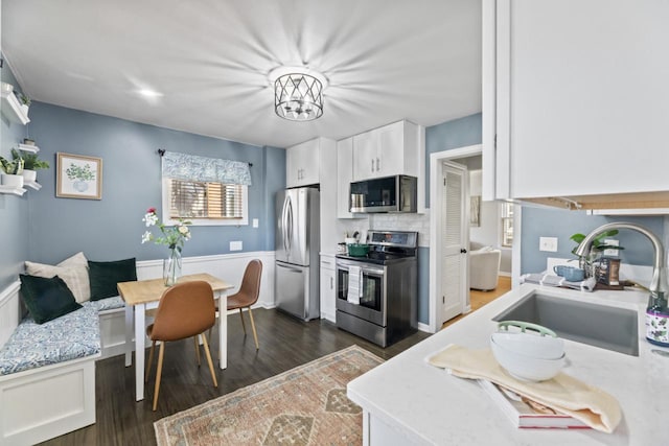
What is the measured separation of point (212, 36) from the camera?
5.73 feet

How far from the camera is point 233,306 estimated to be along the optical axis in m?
2.84

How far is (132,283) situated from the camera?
265 centimetres

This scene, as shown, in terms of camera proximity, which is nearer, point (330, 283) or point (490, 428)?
point (490, 428)

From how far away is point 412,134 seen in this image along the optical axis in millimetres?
3322

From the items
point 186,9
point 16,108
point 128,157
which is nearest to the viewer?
point 186,9

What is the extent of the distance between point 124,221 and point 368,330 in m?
2.98

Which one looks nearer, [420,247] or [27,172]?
[27,172]

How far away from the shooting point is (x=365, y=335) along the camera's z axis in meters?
3.17

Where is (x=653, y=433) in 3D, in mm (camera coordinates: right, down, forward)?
(642, 424, 577)

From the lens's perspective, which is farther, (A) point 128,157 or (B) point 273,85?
(A) point 128,157

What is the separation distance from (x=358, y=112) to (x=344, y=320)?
7.71 ft

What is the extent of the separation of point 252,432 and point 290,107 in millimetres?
2275

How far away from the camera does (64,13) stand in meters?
1.59

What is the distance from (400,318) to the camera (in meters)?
3.18

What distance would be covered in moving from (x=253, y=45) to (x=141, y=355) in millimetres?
2307

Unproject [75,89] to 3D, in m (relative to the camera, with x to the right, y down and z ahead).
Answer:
(-2.24, -1.16, 2.48)

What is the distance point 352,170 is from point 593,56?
342 centimetres

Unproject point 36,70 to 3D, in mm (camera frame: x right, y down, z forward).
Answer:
(-2260, -1156, 2176)

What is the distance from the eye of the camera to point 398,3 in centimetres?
150

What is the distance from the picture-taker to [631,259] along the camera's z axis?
182cm

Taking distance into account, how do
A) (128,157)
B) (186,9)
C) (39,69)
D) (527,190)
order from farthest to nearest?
(128,157) → (39,69) → (186,9) → (527,190)

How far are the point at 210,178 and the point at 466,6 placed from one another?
333cm
